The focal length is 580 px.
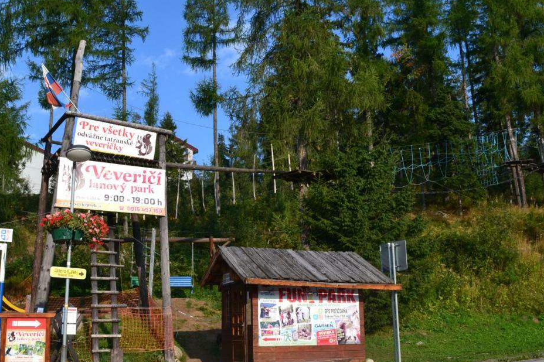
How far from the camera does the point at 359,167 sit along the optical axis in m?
21.4

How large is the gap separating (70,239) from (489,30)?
29487 millimetres

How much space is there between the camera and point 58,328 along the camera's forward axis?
12073 millimetres

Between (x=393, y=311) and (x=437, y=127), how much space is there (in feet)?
69.1

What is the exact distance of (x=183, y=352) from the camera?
15.9 meters

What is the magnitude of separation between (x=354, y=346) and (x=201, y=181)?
3441 centimetres

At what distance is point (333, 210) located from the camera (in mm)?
20819

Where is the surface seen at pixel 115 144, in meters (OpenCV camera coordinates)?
(-4.06, -0.93, 14.90)

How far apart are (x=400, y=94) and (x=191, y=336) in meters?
23.5

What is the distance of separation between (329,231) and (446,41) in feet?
66.9

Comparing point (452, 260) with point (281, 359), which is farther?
point (452, 260)

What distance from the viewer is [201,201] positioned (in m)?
49.0

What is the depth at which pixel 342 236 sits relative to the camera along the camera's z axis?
20057 millimetres

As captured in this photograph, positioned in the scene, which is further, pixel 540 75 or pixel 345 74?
pixel 540 75

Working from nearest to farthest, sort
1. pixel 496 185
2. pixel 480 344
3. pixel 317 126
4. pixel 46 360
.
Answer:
1. pixel 46 360
2. pixel 480 344
3. pixel 317 126
4. pixel 496 185

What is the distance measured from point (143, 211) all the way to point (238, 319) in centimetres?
364

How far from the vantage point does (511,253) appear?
24660mm

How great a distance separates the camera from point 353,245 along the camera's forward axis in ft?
65.2

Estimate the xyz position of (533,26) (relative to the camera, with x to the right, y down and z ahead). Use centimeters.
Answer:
(1445, -855, 3318)

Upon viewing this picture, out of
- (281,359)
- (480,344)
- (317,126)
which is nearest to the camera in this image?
(281,359)

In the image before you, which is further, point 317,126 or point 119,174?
point 317,126

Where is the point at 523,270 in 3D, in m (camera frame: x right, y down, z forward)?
(10.25, 3.68, 24.12)

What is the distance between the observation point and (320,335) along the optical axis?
47.4 feet
